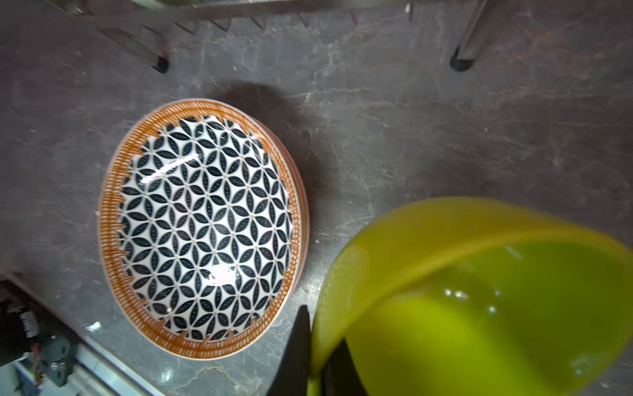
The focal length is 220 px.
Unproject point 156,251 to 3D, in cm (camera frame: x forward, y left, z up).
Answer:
(23.3, 16.3, -5.8)

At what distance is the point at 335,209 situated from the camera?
204 millimetres

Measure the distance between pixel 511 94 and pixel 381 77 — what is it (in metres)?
0.10

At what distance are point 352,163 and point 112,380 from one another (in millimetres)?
402

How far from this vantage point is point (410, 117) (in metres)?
0.18

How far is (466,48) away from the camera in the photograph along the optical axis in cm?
16.2

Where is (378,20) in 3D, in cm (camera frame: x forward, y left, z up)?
(19.2, -5.7, 13.9)

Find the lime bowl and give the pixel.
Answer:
(479, 291)

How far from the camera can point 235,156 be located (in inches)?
8.31

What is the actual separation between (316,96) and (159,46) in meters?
0.21

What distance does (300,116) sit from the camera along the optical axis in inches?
8.43

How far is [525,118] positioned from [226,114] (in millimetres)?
228

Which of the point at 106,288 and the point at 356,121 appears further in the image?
the point at 106,288

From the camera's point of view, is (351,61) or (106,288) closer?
(351,61)

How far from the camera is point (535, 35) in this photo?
0.525 feet

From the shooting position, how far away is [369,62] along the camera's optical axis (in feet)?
0.64

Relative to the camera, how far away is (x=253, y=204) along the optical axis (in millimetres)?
209
